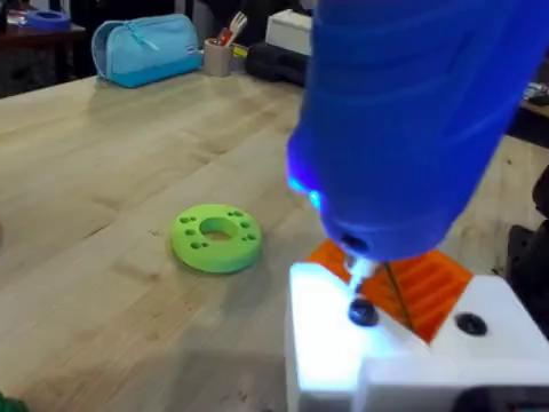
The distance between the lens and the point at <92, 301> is 34.4 cm.
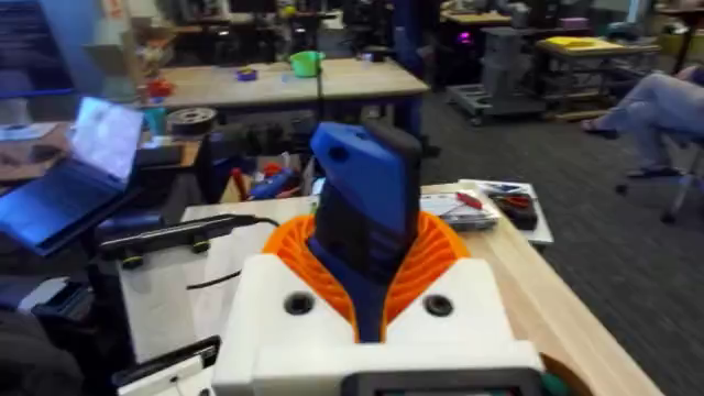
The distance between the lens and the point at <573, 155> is 315.9 cm.
